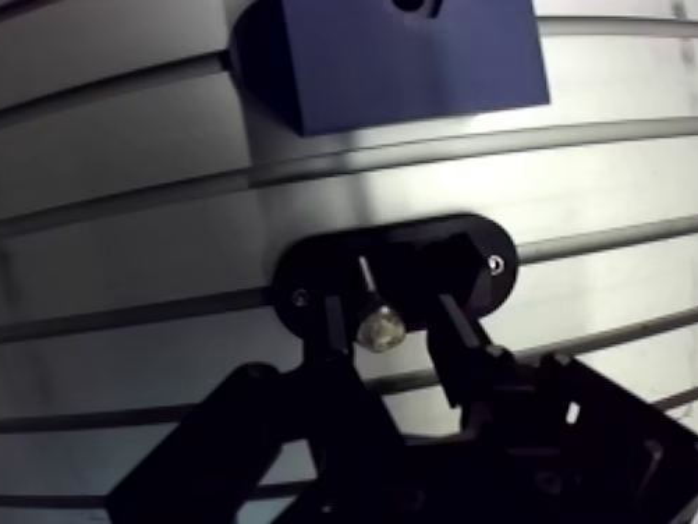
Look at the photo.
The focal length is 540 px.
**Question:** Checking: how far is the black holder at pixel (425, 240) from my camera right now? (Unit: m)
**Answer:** The image puts the black holder at pixel (425, 240) at a depth of 0.217 meters.

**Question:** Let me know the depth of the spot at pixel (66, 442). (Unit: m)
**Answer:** The spot at pixel (66, 442) lies at roughly 0.231 meters from the camera.

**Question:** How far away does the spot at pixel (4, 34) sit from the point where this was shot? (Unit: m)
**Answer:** The distance from the camera to the spot at pixel (4, 34) is 0.188 meters.

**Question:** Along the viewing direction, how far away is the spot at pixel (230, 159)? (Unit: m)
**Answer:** Judging by eye, the spot at pixel (230, 159) is 0.211 meters from the camera.

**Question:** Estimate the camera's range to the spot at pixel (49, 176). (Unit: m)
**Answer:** The camera depth at the spot at pixel (49, 176) is 0.204 meters.

